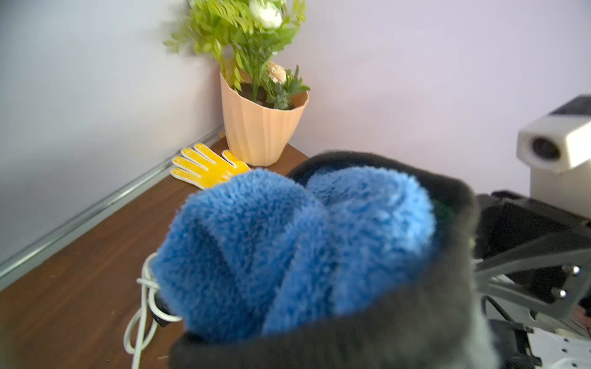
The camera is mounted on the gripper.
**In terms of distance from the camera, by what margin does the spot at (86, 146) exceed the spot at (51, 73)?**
I'd say 0.078 metres.

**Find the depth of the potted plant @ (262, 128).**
About 0.454 metres.

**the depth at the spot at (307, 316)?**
Estimated at 0.060 metres.

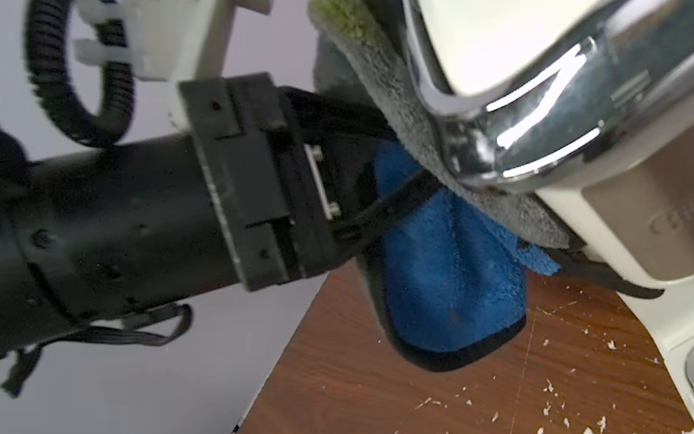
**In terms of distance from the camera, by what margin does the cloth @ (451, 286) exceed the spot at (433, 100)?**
I'd say 0.089 metres.

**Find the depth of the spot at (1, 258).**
About 0.201 metres.

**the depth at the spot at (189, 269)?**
Estimated at 0.208 metres.

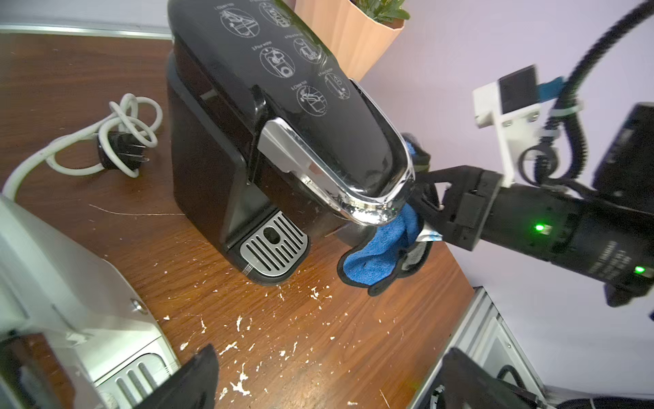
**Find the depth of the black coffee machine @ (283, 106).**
About 0.144 metres.

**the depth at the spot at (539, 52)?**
Estimated at 0.371 metres.

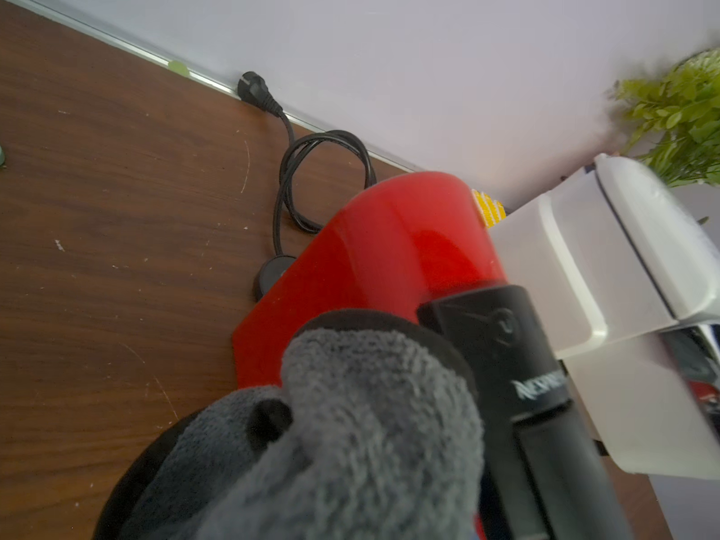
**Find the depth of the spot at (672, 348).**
About 0.160 metres.

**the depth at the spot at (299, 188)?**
Estimated at 0.368 metres.

